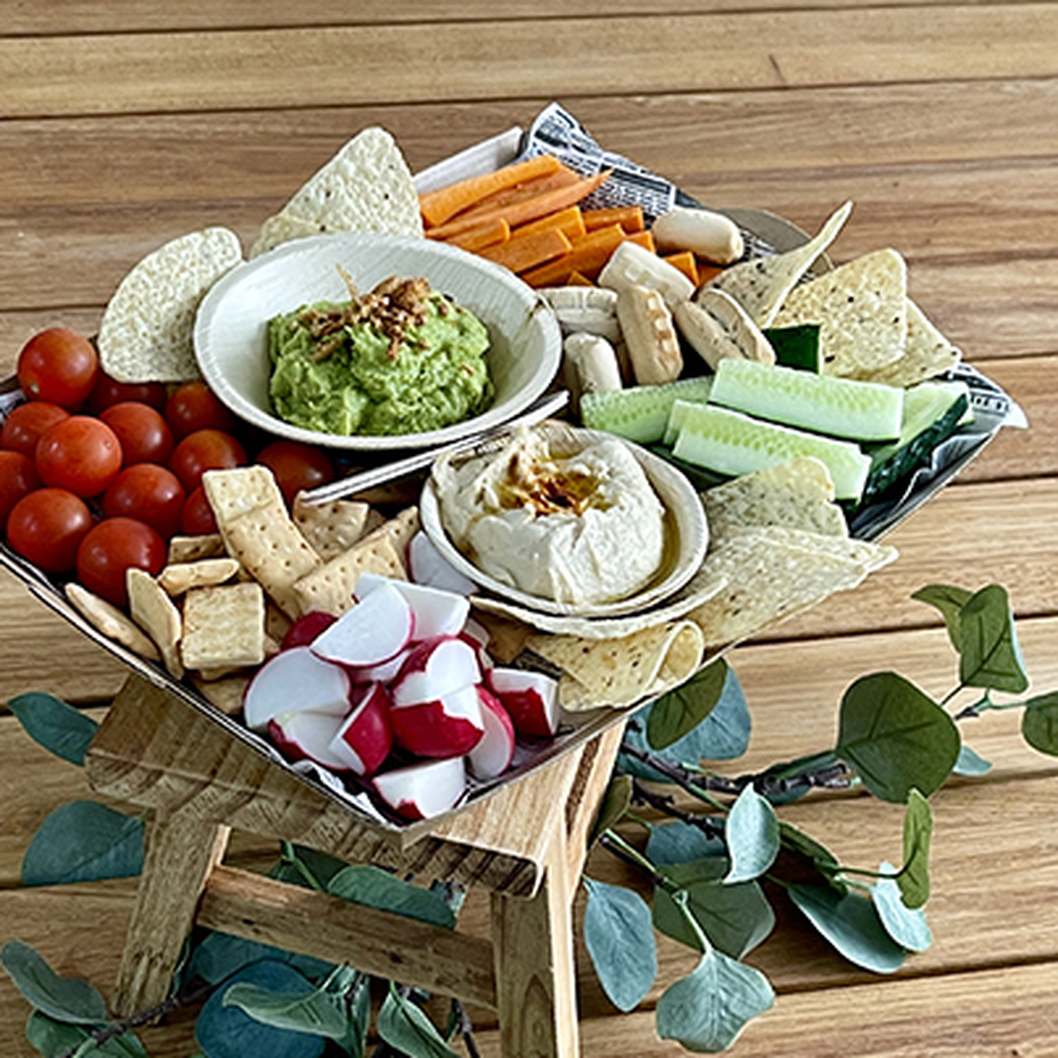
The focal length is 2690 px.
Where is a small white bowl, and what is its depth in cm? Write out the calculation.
Pixel: (368, 266)
Edge pixels: (198, 321), (560, 334)
Size in the image = sqrt((560 - 198)^2 + (334 - 321)^2) = 362 px
True size: about 12.6 cm
Distance from the camera = focal length * true size / size in the image = 2690 * 12.6 / 362 = 93.6 cm
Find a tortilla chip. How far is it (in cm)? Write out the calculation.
Pixel: (350, 195)
Edge pixels: (250, 250), (408, 169)
Size in the image = sqrt((408 - 250)^2 + (250 - 169)^2) = 178 px
True size: about 6.3 cm
Distance from the camera = focal length * true size / size in the image = 2690 * 6.3 / 178 = 95.2 cm
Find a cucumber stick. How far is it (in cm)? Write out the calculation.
Pixel: (762, 447)
Edge pixels: (673, 418), (867, 471)
Size in the image = sqrt((867 - 673)^2 + (471 - 418)^2) = 201 px
True size: about 6.7 cm
Distance from the camera = focal length * true size / size in the image = 2690 * 6.7 / 201 = 89.7 cm
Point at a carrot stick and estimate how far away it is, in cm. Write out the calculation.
Pixel: (481, 187)
Edge pixels: (423, 211), (555, 158)
Size in the image = sqrt((555 - 423)^2 + (211 - 158)^2) = 142 px
True size: about 5.3 cm
Distance from the camera = focal length * true size / size in the image = 2690 * 5.3 / 142 = 100.4 cm
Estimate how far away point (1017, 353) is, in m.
1.315
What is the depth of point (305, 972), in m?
0.957
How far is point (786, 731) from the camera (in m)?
1.086
